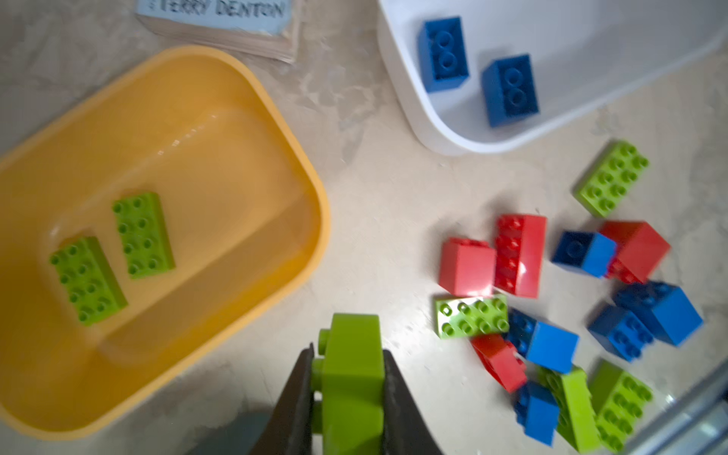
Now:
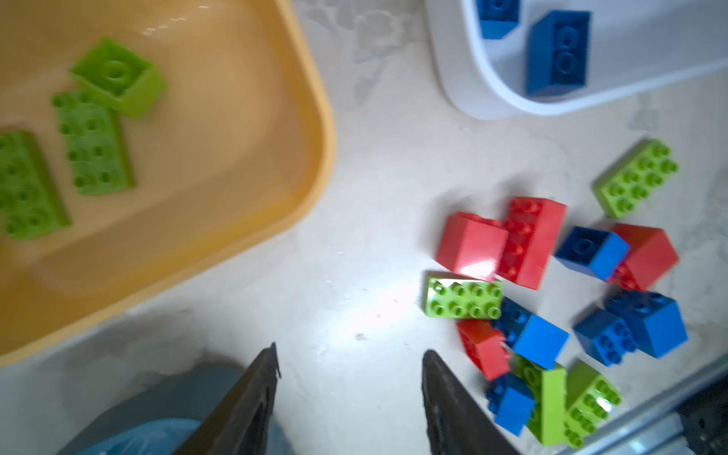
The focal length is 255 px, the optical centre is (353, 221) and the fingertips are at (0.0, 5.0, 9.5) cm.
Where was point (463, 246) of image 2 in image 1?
[458, 269]
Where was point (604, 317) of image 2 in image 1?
[615, 313]
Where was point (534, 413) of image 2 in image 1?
[565, 420]
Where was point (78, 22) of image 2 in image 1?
[127, 150]
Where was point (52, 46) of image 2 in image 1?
[110, 170]
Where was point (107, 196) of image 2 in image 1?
[153, 278]
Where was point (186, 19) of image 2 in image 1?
[203, 127]
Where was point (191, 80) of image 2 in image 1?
[211, 173]
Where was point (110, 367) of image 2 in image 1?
[165, 427]
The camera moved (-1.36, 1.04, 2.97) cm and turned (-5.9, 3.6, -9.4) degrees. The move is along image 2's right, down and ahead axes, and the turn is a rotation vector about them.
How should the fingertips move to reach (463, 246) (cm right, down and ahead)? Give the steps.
In image 1: (458, 269)
Lens distortion: small
Without the rotation = (458, 269) rotated by (5.9, -3.6, 9.4) degrees = (431, 256)
Parallax in x = 431 - 463 = -32 px
Pixels from centre = 431 - 353 = 78 px
Depth = (focal length * move right - pixels from centre * move ahead) / parallax = (255 * (-1.36) - 78 * 2.97) / (-32) = (-346.8 - 231.66) / (-32) = -578.46 / (-32) = 18.1 cm
Right of the camera = (x - centre x) * depth / focal length = (463 - 353) * 18.1 / 255 = 7.8 cm
Down from the camera = (y - centre y) * depth / focal length = (246 - 221) * 18.1 / 255 = 1.8 cm
From the fingertips = (right, down, depth) - fingertips = (7.8, 1.8, 18.1) - (0.0, 5.0, 9.5) = (7.8, -3.2, 8.6) cm
Between the fingers? no
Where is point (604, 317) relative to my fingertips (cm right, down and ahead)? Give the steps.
In image 1: (615, 313)
Lens distortion: small
Without the rotation = (615, 313) rotated by (5.9, -3.6, 9.4) degrees = (561, 316)
Parallax in x = 561 - 604 = -43 px
Pixels from centre = 561 - 353 = 208 px
Depth = (focal length * move right - pixels from centre * move ahead) / parallax = (255 * (-1.36) - 208 * 2.97) / (-43) = (-346.8 - 617.76) / (-43) = -964.56 / (-43) = 22.4 cm
Right of the camera: about 22.3 cm
Down from the camera: about 8.0 cm
From the fingertips = (right, down, depth) - fingertips = (22.3, 8.0, 22.4) - (0.0, 5.0, 9.5) = (22.3, 3.0, 12.9) cm
Between the fingers? no
